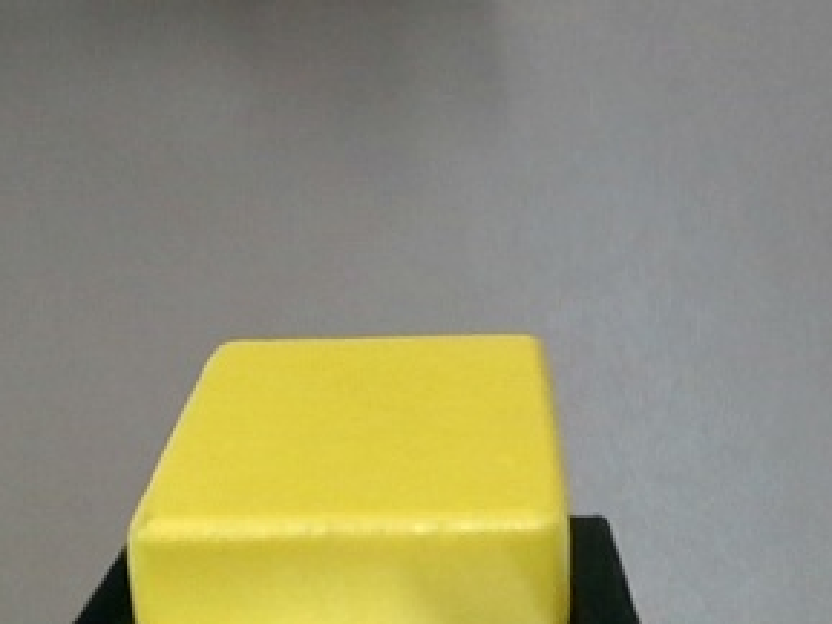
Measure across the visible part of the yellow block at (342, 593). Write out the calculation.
Actual size ≈ 4.9 cm
Opposite edges: (133, 593), (568, 593)
Size in pixels = 568 - 133 = 435 px
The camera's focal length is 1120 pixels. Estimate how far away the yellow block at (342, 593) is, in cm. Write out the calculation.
Distance from the camera = focal length × actual size / size in pixels = 1120 × 4.9 / 435 = 12.6 cm
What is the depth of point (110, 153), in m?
0.45
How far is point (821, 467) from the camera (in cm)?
44.7
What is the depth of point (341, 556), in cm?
12.4
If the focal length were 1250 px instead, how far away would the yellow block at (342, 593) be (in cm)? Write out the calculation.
Distance from the camera = focal length × actual size / size in pixels = 1250 × 4.9 / 435 = 14.1 cm
